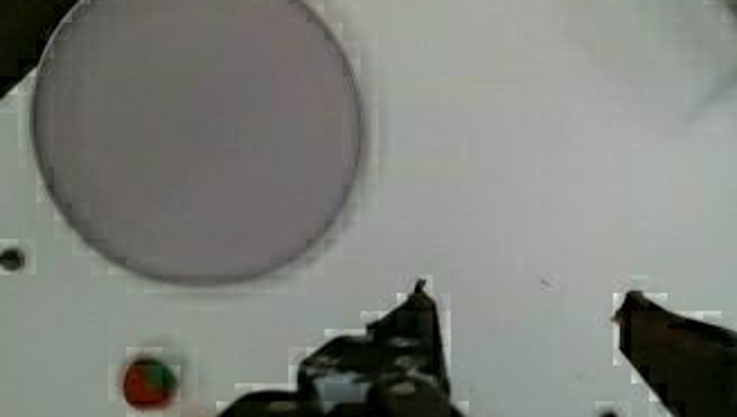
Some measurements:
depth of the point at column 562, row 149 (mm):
534
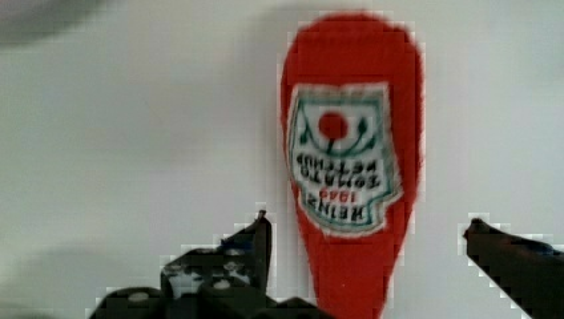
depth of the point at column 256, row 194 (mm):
224
